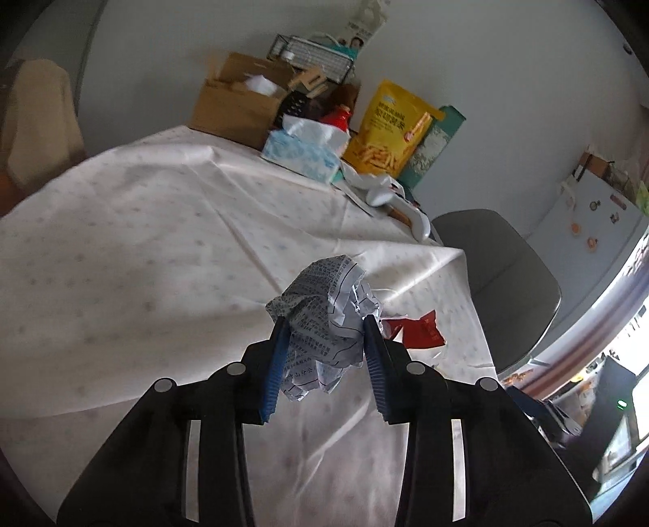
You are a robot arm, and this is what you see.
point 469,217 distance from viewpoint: 65.0 centimeters.
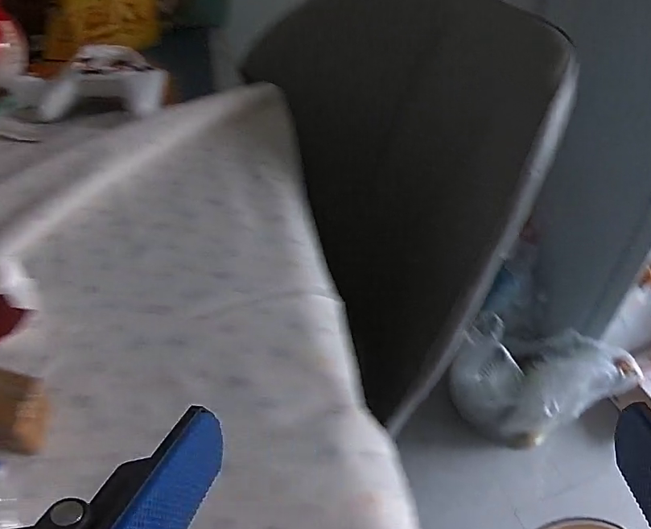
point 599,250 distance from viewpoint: 95.9 centimeters.
